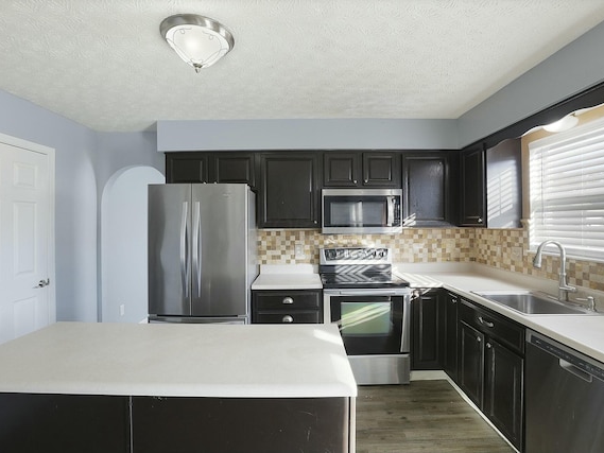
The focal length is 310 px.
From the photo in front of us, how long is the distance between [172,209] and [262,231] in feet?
3.37

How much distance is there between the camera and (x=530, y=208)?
8.43 feet

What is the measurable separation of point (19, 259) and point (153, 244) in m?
1.06

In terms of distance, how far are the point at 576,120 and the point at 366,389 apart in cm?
255

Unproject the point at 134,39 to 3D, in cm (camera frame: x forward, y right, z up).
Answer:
(167, -89, 99)

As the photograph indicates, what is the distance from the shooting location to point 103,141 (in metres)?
3.39

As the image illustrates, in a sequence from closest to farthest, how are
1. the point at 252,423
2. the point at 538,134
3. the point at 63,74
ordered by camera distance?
the point at 252,423, the point at 63,74, the point at 538,134

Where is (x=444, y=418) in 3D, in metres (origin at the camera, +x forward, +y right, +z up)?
(2.29, 1.04, -1.41)

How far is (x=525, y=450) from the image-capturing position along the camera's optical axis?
5.72 ft

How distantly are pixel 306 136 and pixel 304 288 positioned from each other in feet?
4.63

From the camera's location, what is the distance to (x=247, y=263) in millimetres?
2586

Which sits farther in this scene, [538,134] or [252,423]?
[538,134]

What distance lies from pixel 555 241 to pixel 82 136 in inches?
166

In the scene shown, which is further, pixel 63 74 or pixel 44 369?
pixel 63 74

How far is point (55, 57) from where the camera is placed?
73.3 inches

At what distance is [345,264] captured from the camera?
3216 millimetres

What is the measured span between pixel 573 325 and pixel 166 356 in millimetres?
1971

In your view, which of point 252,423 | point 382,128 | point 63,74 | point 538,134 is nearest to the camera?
point 252,423

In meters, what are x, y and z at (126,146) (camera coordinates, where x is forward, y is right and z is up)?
(3.39, -1.88, 0.86)

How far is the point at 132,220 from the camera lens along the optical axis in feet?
13.0

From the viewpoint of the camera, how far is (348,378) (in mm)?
1018

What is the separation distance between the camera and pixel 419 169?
3.04m

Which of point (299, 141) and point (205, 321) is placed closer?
point (205, 321)
